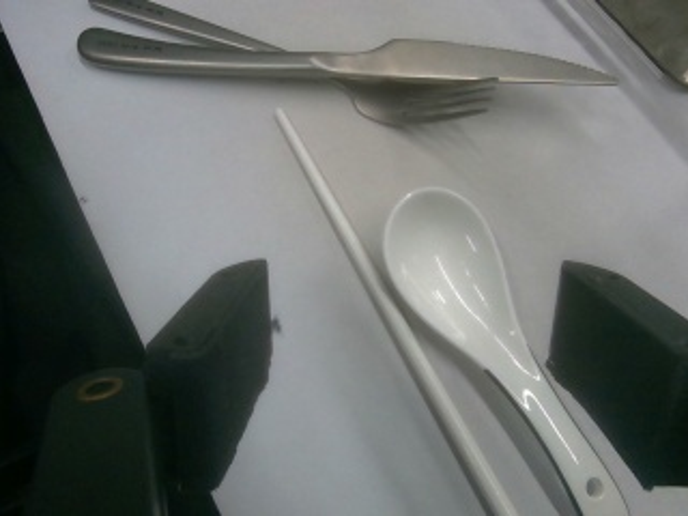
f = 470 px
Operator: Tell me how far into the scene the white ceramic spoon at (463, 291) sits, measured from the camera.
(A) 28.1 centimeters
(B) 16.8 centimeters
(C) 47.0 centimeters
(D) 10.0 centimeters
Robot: B
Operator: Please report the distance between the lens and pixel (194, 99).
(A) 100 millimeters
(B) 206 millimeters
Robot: B
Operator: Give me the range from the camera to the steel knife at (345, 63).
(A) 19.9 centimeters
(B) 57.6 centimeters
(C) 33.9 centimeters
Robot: A
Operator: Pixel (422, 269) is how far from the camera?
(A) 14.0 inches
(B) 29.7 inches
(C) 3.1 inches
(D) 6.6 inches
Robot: D
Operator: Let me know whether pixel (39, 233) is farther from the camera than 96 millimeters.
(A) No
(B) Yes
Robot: B
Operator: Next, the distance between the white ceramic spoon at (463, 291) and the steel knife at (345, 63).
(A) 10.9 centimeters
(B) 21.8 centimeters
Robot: A
